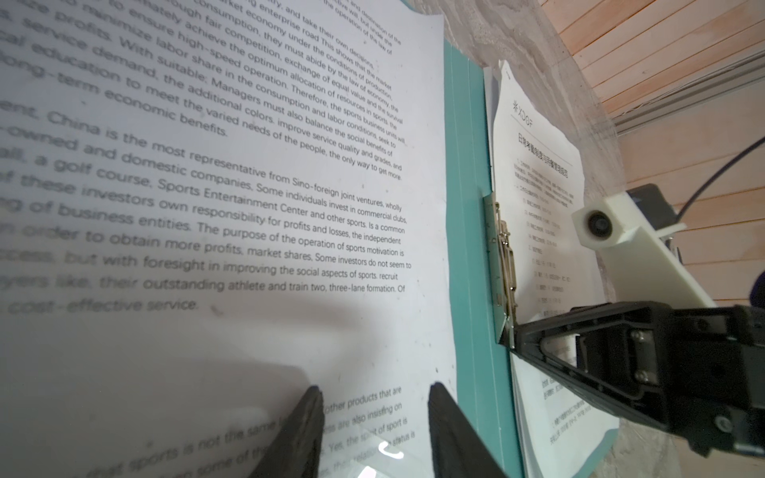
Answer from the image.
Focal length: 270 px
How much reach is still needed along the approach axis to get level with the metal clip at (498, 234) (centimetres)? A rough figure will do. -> approx. 11 centimetres
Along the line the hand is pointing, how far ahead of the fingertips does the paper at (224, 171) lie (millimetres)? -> approx. 31 millimetres
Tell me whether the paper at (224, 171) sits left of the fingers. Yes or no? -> yes
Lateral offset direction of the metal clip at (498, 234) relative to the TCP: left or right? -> right
